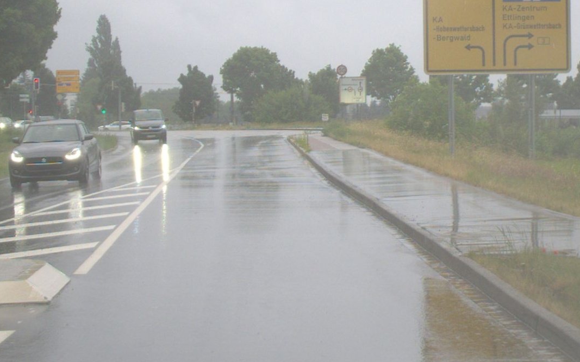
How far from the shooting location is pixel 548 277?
52.9ft

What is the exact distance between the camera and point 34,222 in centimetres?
2799

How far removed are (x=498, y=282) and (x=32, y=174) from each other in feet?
110

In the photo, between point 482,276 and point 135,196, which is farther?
point 135,196

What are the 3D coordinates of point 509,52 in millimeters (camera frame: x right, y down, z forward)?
(5399, -3146, 45703)

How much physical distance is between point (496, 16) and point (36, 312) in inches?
1272

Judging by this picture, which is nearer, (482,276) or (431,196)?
(482,276)

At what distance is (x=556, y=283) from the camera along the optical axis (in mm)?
15237

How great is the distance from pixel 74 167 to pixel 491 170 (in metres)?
12.1

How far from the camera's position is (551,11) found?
150 ft

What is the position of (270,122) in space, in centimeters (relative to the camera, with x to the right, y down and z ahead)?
(-48, -144, 4609)

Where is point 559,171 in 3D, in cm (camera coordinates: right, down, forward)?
(469, -16, 3233)

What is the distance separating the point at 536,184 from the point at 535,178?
0.84 m

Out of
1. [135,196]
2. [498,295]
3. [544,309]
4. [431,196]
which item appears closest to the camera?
[544,309]

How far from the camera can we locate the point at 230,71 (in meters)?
46.0

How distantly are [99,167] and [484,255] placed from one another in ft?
83.6

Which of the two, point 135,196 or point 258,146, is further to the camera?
point 258,146

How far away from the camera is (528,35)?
45652 mm

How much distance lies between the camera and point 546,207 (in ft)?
85.1

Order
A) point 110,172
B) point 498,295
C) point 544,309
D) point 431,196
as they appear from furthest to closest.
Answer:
point 431,196 → point 110,172 → point 498,295 → point 544,309

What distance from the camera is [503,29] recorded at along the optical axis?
4567cm

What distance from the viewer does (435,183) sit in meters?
45.9

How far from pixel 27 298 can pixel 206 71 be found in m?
31.5
